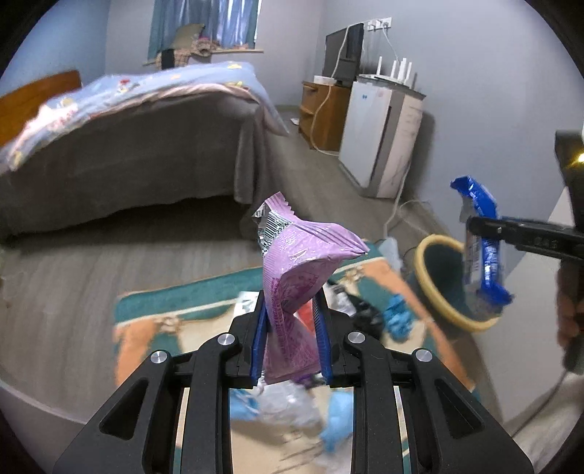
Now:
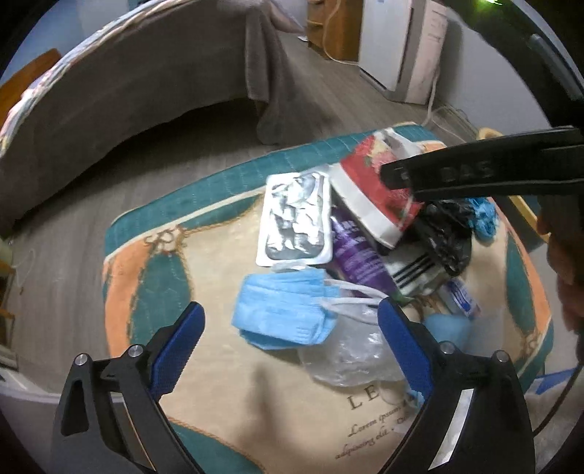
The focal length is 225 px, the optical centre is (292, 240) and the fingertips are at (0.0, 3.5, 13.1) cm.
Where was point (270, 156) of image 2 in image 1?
[244, 273]
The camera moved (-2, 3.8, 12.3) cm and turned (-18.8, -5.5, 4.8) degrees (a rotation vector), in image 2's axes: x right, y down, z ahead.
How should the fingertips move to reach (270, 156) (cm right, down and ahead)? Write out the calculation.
Match in image 1: (244, 273)
Lens distortion: too large to triangulate
Depth: about 25.4 cm
Right of the camera: about -2.6 cm
Down from the camera: about -10.1 cm
Offset = (right, down, depth) - fingertips = (-2.6, -10.1, 25.4) - (0.0, 3.5, 13.1) = (-2.6, -13.6, 12.3) cm
Is that point where the fingertips would close? no
